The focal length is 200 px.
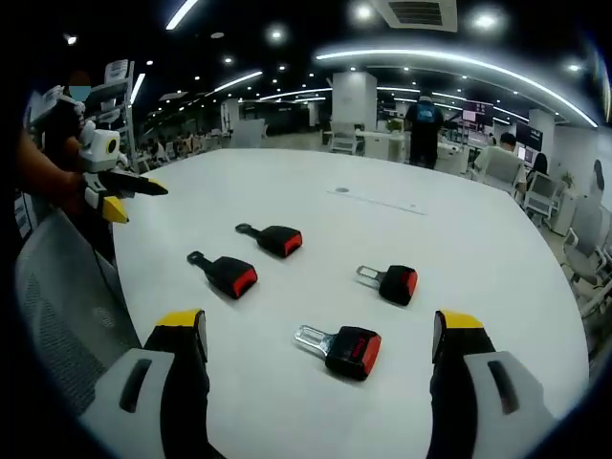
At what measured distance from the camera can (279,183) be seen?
876 millimetres

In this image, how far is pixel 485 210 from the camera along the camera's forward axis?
544mm

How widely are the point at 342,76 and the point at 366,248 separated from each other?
5.523 m

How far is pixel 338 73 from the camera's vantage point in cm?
419.6

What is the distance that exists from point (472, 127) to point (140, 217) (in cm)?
426.3

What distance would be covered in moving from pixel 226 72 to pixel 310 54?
2337 millimetres

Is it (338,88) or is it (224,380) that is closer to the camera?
(224,380)

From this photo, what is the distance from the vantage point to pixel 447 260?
322mm

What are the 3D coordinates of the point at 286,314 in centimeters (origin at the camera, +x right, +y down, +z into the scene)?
(-3.4, 11.6, 24.5)

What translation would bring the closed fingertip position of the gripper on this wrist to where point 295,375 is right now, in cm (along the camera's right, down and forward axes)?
(-2.2, 9.1, 3.9)

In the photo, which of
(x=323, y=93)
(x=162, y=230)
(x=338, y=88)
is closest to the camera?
(x=162, y=230)

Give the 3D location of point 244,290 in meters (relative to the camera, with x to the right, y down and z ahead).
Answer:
(-0.100, 0.095, 0.275)

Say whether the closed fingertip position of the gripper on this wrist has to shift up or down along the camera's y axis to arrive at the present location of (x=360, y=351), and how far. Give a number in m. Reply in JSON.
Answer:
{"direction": "down", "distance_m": 0.057}

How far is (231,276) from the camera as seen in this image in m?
0.268

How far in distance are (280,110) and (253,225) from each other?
21.440 feet

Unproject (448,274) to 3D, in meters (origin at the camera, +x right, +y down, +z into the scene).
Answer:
(0.235, 0.085, 0.285)

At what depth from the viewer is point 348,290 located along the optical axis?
28.2 centimetres

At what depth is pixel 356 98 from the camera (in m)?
4.327

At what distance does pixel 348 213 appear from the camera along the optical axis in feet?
1.769

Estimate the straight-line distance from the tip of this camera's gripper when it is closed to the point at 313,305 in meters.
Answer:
0.140

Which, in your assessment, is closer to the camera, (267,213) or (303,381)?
(303,381)

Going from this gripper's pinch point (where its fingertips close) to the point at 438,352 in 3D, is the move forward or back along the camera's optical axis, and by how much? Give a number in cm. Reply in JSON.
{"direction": "back", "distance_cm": 7.3}

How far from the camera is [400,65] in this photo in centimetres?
323.4

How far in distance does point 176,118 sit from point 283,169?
6318 mm

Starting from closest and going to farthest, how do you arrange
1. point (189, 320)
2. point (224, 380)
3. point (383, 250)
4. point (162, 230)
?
point (189, 320)
point (224, 380)
point (383, 250)
point (162, 230)

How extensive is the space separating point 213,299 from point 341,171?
0.952 metres

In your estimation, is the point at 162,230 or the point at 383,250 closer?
the point at 383,250
